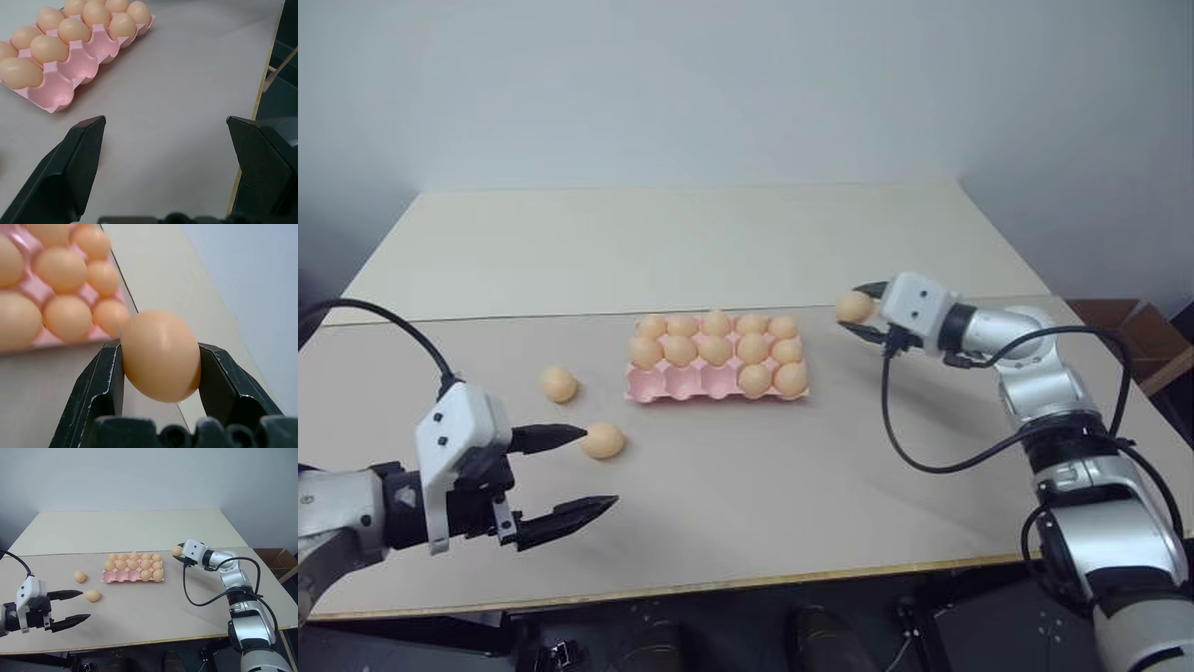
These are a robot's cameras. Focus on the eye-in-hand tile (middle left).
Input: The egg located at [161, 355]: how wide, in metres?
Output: 0.036 metres
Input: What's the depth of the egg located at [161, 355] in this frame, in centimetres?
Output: 7.9 centimetres
